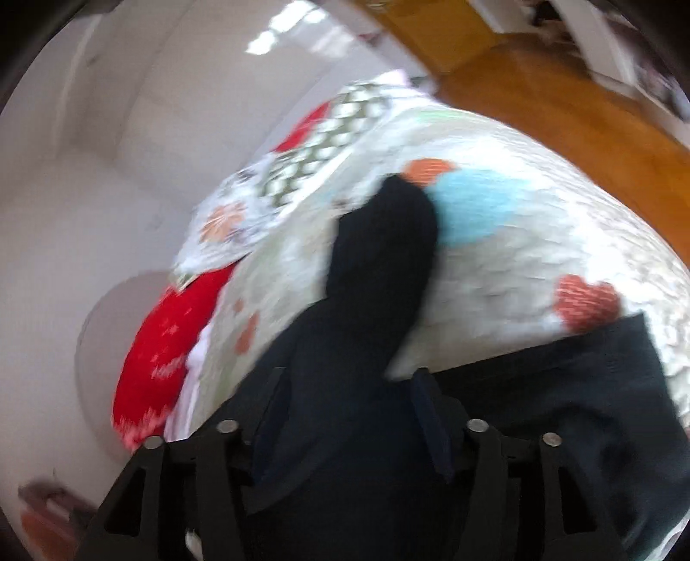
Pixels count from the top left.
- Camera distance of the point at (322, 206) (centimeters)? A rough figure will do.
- Its depth is about 43 centimeters.
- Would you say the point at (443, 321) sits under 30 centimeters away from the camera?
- Yes.
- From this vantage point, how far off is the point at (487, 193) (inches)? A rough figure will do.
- It's roughly 7 inches from the lens.
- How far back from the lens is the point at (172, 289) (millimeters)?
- It's roughly 793 millimeters from the lens.
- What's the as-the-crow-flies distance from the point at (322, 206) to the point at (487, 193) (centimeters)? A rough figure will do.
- Somewhere around 30 centimeters.
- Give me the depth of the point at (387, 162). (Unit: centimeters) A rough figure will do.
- It's roughly 32 centimeters from the lens.
